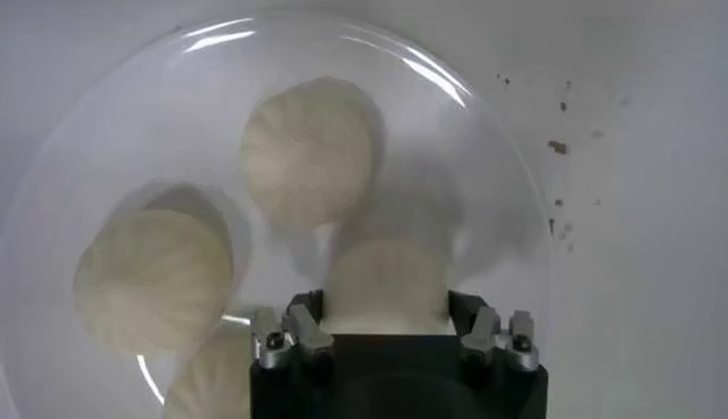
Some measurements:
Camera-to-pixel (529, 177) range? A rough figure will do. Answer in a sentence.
The camera sees pixel (529, 177) at a depth of 251 mm.
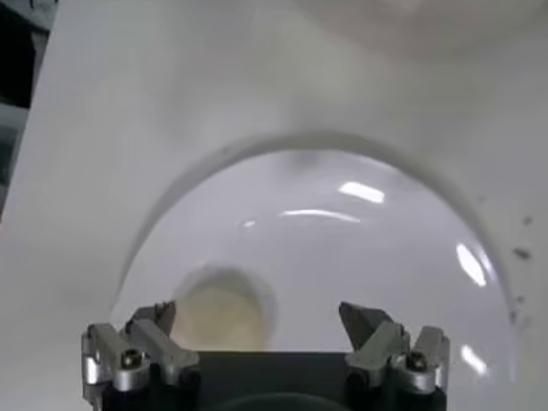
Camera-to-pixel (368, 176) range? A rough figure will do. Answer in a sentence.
The camera sees pixel (368, 176) at a depth of 363 mm.
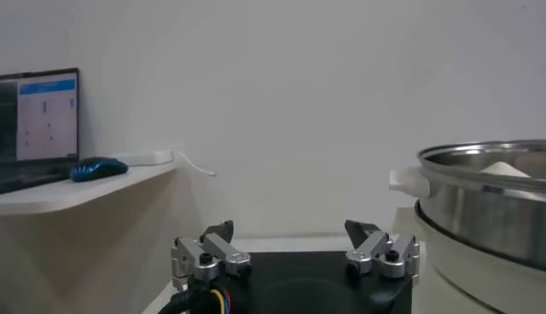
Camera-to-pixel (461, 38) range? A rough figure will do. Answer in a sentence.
The camera sees pixel (461, 38) at a depth of 587 mm.
